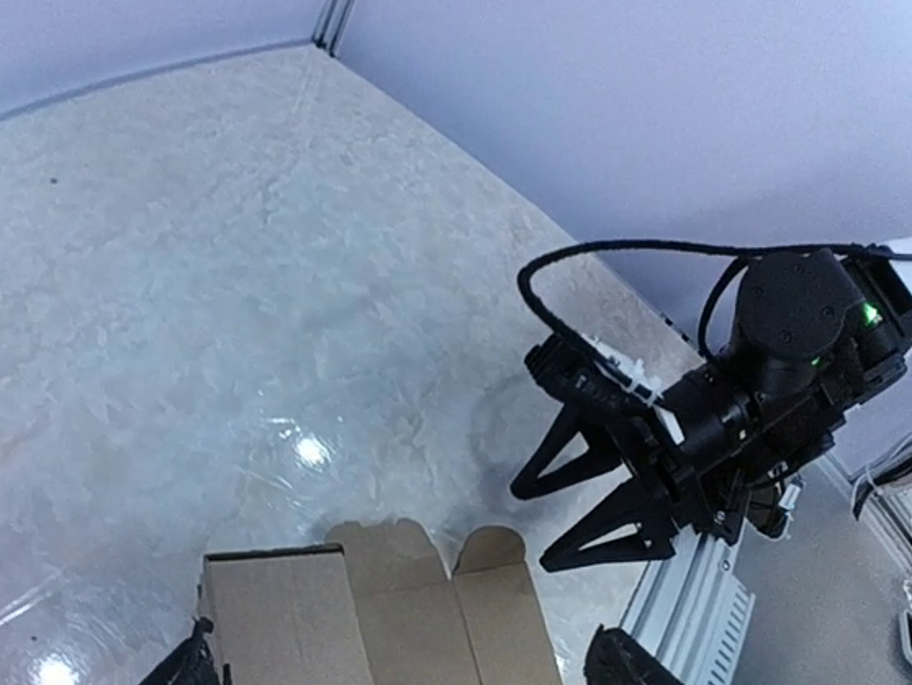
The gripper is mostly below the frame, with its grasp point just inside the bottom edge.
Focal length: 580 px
what sideways move puts the gripper in line with the box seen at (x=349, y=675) in cm? Return JSON. Use signs: + is right.
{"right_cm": -1.9}
By how much should the gripper move forward to bring its tips level with the box in cm? Return JSON.
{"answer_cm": 7.2}
